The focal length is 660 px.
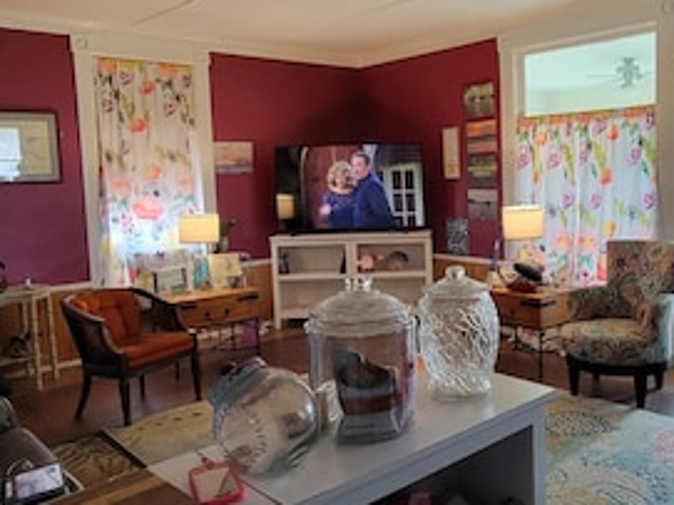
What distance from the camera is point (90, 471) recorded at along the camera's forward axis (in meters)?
3.38

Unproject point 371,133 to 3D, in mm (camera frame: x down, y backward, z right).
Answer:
(-1134, -6272, 380)

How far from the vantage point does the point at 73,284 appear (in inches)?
200

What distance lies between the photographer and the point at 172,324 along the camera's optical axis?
15.7ft

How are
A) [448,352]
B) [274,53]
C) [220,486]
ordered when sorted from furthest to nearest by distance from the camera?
[274,53], [448,352], [220,486]

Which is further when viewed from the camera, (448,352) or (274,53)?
(274,53)

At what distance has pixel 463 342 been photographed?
4.70ft

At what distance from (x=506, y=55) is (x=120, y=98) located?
2.86 metres

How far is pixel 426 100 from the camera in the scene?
5.62 m

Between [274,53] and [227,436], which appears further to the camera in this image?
[274,53]

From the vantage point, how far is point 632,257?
3.87 meters

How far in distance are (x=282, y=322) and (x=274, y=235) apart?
2.48 feet

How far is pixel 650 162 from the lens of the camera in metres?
4.06

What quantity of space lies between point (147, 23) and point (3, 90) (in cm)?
102

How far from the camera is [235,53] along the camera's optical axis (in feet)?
18.4

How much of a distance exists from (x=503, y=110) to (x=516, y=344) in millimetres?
1786

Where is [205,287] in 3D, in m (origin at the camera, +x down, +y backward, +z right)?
(0.26, -5.31, -0.94)

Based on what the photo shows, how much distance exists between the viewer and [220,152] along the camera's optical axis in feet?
18.4

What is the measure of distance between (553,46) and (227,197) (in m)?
2.87

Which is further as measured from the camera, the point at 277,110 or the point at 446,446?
the point at 277,110

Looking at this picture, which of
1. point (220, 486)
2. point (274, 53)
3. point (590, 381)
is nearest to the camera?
point (220, 486)

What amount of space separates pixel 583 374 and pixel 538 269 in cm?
75

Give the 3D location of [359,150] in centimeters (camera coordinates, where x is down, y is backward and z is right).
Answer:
(-86, -557, 23)
